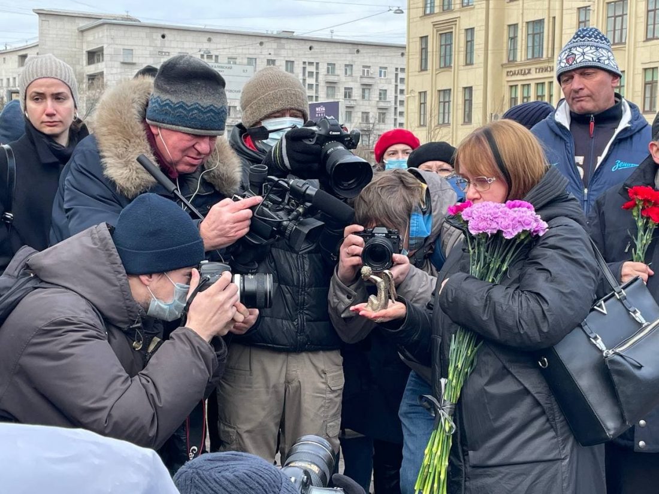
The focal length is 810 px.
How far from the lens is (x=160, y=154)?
3342mm

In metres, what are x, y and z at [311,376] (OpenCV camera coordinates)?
(-0.08, 0.55, 3.44)

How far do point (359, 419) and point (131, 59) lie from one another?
204 feet

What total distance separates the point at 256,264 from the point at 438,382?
912 millimetres

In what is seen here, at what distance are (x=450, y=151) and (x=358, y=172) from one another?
2261mm

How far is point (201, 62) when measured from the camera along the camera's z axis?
336cm

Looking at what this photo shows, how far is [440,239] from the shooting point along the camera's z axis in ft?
12.0

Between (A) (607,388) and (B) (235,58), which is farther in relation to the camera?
(B) (235,58)

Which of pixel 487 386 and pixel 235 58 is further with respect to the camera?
pixel 235 58

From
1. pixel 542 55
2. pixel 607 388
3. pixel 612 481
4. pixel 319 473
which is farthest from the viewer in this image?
pixel 542 55

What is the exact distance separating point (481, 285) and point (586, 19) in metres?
33.6

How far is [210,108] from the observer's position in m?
3.30

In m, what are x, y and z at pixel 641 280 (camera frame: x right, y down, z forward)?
(1.12, 0.12, 2.92)

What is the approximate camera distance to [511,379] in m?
2.76

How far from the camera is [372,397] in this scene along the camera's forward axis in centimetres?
381

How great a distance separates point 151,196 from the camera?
2654 millimetres

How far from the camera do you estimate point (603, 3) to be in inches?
1283

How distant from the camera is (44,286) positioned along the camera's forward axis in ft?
8.05

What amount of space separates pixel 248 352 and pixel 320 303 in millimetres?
367

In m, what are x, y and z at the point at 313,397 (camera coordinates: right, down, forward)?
(-0.07, 0.64, 3.44)

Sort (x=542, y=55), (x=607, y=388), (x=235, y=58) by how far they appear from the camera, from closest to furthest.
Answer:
(x=607, y=388) → (x=542, y=55) → (x=235, y=58)

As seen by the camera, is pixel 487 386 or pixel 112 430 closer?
pixel 112 430

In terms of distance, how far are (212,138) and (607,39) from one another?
230 centimetres
